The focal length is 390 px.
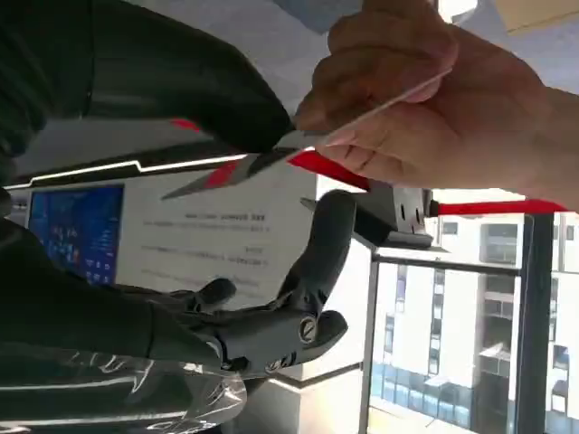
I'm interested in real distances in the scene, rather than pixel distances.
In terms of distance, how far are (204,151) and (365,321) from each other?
7.910 ft

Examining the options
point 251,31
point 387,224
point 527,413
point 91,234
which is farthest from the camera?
point 91,234

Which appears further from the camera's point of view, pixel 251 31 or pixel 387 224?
pixel 251 31

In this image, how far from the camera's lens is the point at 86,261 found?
5.601m

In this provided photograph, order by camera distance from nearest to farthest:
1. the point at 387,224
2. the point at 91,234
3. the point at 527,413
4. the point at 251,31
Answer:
the point at 387,224 → the point at 251,31 → the point at 527,413 → the point at 91,234

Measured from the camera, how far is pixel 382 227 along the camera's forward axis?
3.718 ft

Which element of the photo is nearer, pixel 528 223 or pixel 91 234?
pixel 528 223

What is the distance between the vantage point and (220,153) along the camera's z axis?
4.002 metres

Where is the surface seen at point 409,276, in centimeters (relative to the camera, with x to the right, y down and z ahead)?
(112.2, 55.6, 369.5)

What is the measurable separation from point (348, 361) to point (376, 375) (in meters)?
0.543

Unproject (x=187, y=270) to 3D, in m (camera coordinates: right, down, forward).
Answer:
(-1.058, 0.559, 4.038)

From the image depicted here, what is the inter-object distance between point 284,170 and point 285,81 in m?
0.955

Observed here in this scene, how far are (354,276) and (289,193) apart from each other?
3.229 ft

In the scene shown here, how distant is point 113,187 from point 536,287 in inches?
196.96

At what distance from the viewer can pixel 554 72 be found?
2118 millimetres

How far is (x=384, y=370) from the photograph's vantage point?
3795 millimetres

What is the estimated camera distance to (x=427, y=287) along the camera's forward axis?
141.11 inches

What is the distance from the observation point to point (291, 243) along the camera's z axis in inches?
126.41

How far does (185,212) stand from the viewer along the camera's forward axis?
419.3cm

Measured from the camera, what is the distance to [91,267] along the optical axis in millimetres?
5467

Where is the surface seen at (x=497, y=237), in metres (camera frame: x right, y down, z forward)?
(1.683, 0.165, 3.203)

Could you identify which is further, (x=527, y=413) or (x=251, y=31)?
(x=527, y=413)

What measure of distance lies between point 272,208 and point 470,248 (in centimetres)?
170.3
